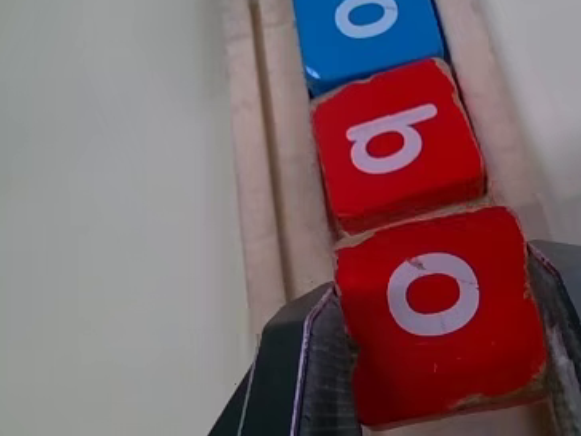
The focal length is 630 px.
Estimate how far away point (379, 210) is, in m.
0.117
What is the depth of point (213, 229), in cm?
12.6
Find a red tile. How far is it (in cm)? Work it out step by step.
Position in the image: (441, 312)
Edges: (419, 220), (457, 408)
Size in pixels = √((457 − 419)² + (408 − 220)²) = 192 px
Physical size ≈ 2.9 cm
Distance = focal length × physical size / size in pixels = 630 × 2.9 / 192 = 9.5 cm
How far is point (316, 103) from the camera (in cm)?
12.9
